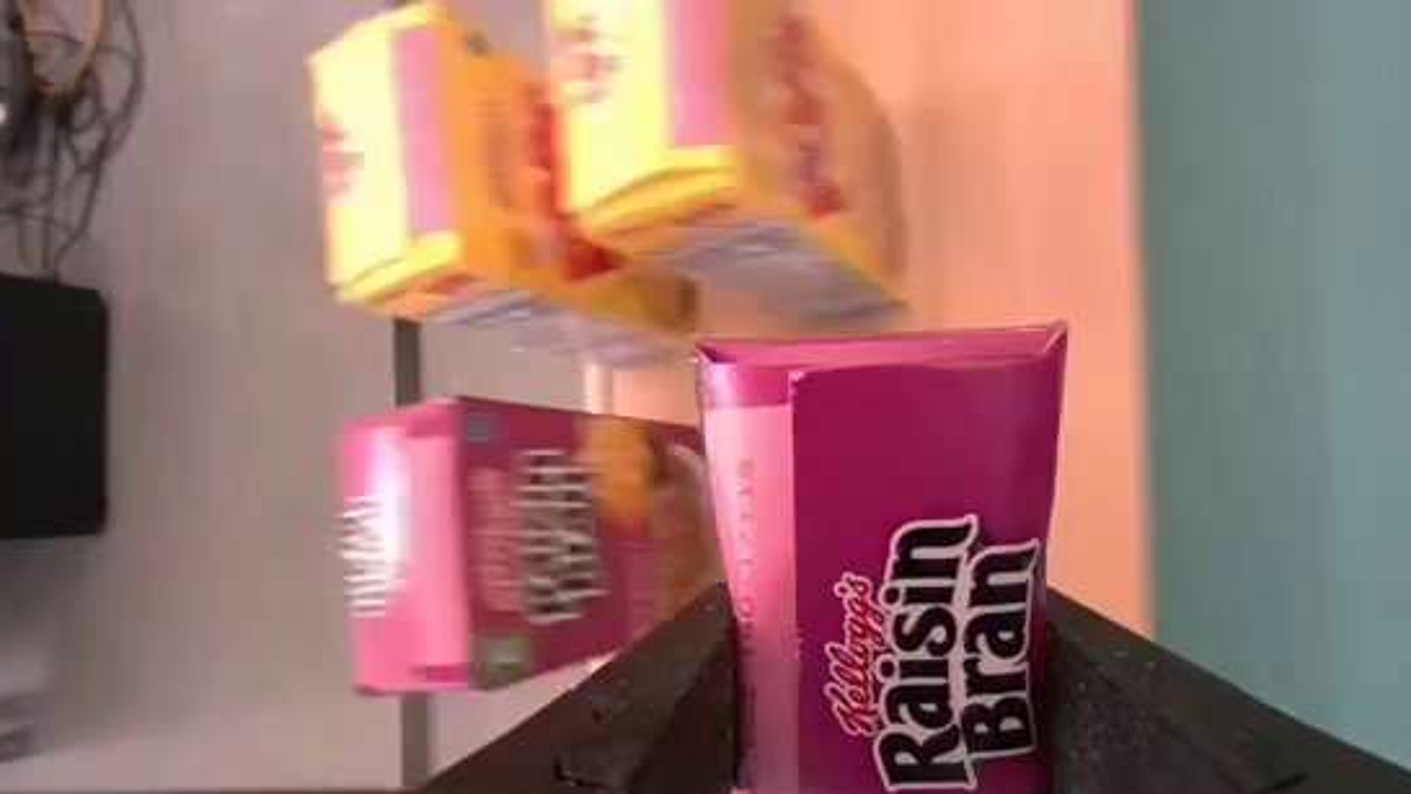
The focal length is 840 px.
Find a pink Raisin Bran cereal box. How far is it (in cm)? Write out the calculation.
Pixel: (882, 438)
Edges: (739, 634), (1041, 626)
Apparent span = √((1041 − 739)² + (634 − 626)²) = 302 px
Actual span ≈ 3.4 cm
Depth = focal length × actual span ÷ apparent span = 840 × 3.4 ÷ 302 = 9.5 cm
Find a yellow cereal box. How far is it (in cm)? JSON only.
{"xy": [727, 133], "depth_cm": 17.6}
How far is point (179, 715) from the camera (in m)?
1.864
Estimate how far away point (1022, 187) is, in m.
0.268
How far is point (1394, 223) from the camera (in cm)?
26.4
